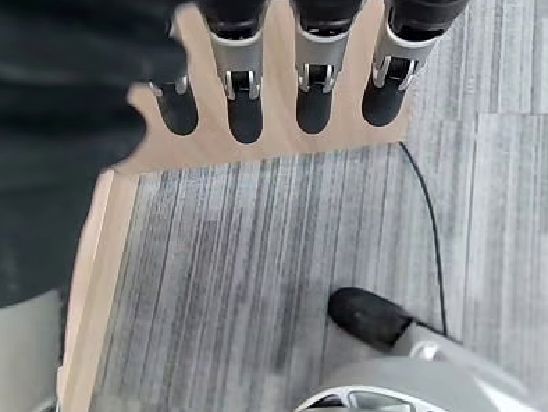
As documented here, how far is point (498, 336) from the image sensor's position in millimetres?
587

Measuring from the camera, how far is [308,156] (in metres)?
0.688

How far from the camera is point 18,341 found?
2.63 inches

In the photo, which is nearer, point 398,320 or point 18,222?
point 18,222

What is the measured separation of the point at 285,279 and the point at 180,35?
371 millimetres

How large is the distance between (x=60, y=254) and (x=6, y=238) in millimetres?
11

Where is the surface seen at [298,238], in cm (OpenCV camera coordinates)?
(3.5, 4.9, 65.4)

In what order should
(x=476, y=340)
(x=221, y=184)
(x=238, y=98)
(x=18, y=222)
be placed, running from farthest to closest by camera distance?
(x=221, y=184), (x=476, y=340), (x=238, y=98), (x=18, y=222)

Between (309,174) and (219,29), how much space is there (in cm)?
57.3

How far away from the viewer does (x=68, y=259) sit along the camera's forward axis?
71 millimetres

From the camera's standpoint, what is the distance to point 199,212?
0.685 metres

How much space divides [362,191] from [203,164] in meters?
0.239

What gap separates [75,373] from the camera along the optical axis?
1.904 feet

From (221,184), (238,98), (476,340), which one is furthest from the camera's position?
(221,184)

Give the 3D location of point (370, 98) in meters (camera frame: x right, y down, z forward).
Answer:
(0.037, -0.042, 0.176)

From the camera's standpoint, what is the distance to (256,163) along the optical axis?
69.5 cm

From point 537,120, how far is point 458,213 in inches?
6.91

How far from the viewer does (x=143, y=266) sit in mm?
670

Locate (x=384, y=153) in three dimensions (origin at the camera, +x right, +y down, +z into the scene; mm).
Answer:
(163, -78, 676)

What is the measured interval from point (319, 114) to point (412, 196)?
19.49 inches

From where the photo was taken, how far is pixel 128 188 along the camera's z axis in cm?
67.4

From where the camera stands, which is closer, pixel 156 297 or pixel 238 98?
pixel 238 98
